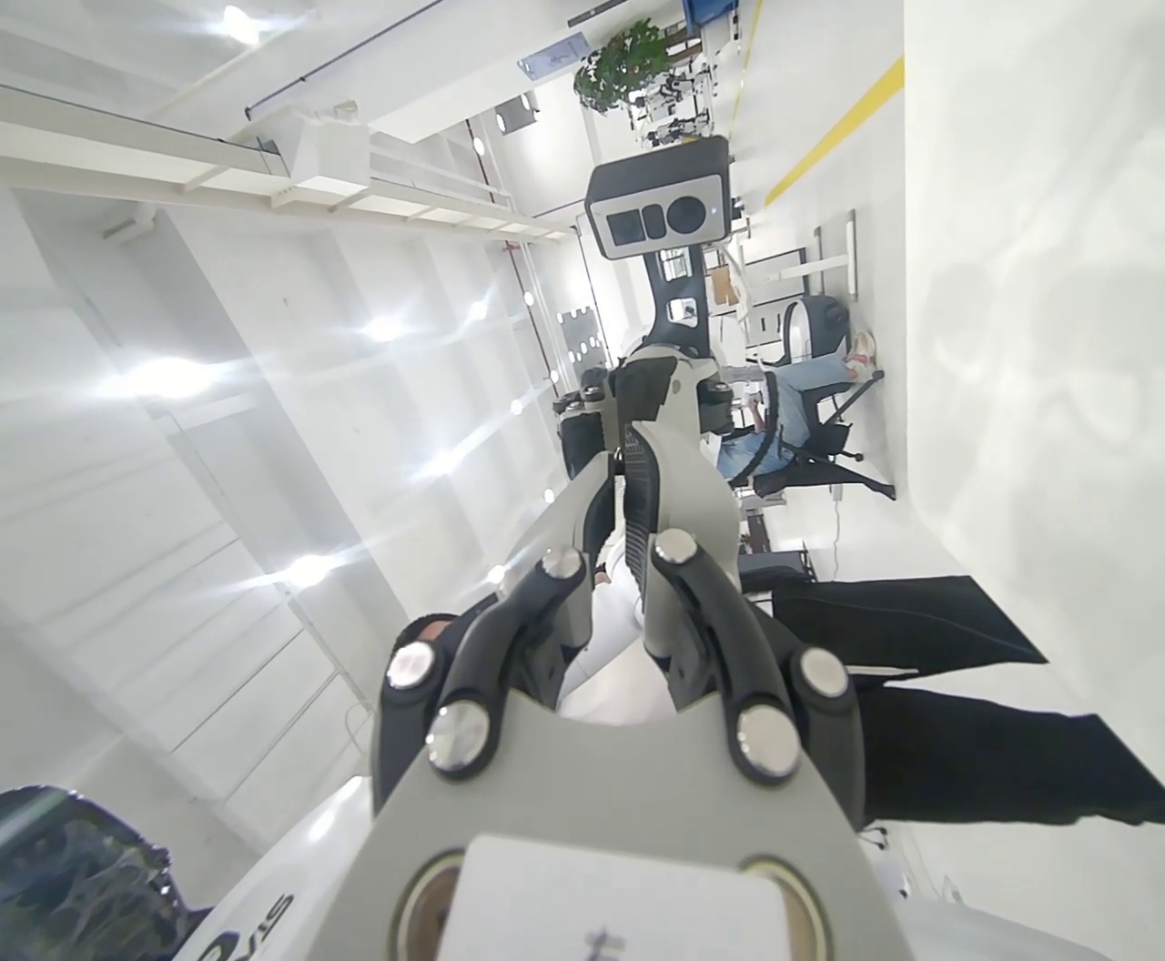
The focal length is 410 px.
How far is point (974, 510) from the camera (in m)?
0.350
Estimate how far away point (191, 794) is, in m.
3.400
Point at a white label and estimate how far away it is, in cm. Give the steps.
Position in the image: (528, 899)
Opposite edges: (455, 898), (781, 898)
Span in the image = 781 - 455 = 326 px
Real span: about 3.6 cm
Depth = focal length * real span / span in the image = 410 * 3.6 / 326 = 4.5 cm
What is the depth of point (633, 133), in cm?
609.7
